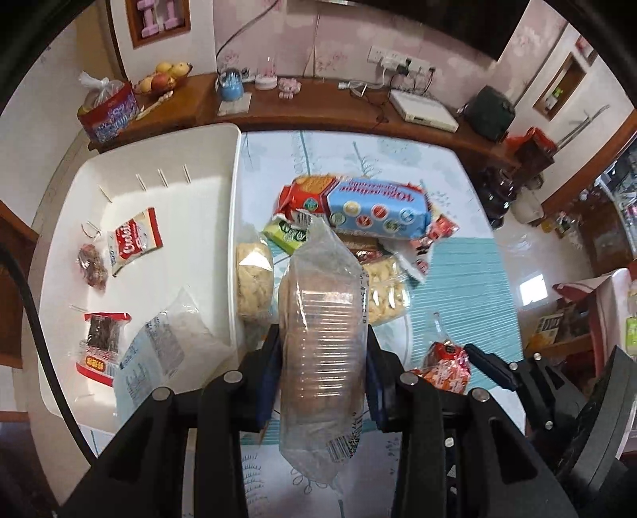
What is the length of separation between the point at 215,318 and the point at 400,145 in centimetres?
40.5

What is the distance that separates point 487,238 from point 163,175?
0.508m

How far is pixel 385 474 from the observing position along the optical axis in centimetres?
20.1

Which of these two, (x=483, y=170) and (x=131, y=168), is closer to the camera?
(x=131, y=168)

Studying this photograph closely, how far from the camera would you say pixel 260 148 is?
1.106ft

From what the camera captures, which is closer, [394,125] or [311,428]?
[311,428]

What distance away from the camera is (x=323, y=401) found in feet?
0.277

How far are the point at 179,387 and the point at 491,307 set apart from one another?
0.388m

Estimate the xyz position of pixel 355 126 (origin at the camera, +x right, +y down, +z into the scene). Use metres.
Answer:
(0.159, -0.592, 0.880)

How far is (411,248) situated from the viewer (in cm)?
27.3

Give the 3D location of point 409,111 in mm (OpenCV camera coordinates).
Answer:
(420, -720, 889)

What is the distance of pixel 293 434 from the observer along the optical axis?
0.262 feet

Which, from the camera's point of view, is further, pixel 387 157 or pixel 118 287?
pixel 387 157

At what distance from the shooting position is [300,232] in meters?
0.273

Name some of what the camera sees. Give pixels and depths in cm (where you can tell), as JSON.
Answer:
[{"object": "white bin", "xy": [199, 191], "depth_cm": 29.3}, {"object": "clear biscuit sleeve", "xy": [323, 319]}, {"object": "cookie sachet", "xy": [135, 239], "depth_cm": 24.3}]

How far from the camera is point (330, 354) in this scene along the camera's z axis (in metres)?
0.090

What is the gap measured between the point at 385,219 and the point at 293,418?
0.671 ft

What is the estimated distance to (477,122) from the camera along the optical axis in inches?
39.34
